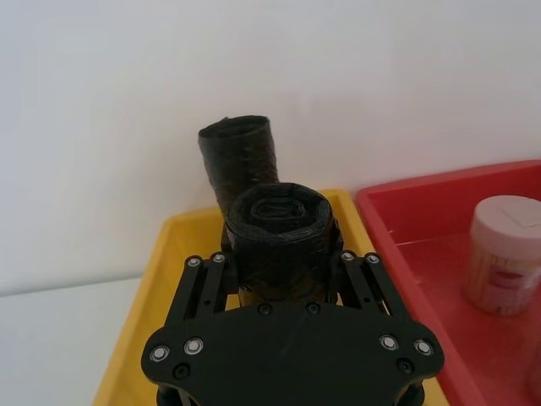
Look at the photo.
greater camera distance (point (23, 342), point (481, 202)) ... Point (23, 342).
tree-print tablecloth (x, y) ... Not found.
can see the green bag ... Nope.
depth reading for point (33, 183) ... 34 cm.
